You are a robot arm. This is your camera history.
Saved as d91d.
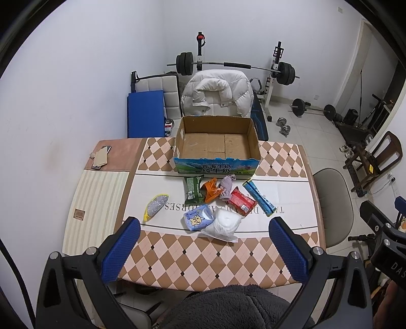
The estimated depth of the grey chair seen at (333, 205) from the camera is 19.3 inches.
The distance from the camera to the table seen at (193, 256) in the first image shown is 18.2 inches.
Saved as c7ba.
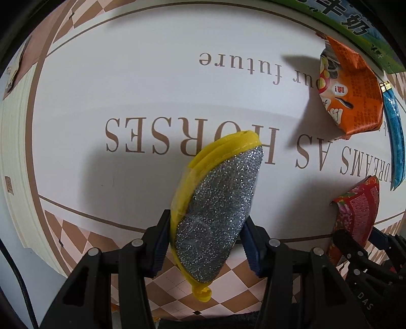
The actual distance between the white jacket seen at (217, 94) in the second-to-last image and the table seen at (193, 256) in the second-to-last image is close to 43.9 inches.
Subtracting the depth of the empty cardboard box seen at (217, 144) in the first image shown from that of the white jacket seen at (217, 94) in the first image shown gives 15.8 inches.
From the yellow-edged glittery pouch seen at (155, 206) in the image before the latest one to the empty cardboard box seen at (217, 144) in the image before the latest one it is 15.4 inches.
